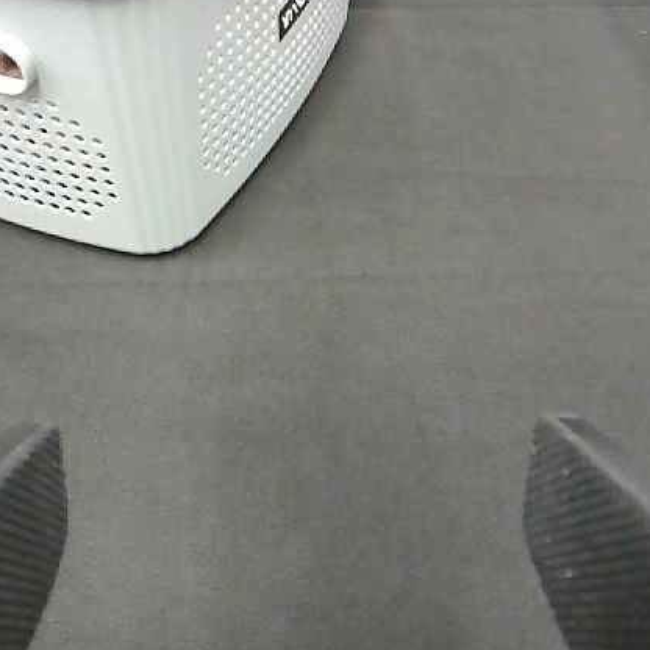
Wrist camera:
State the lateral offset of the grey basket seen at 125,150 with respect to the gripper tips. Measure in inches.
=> 3.3 inches to the left
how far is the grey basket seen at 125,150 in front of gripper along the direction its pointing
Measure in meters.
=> 0.306 meters
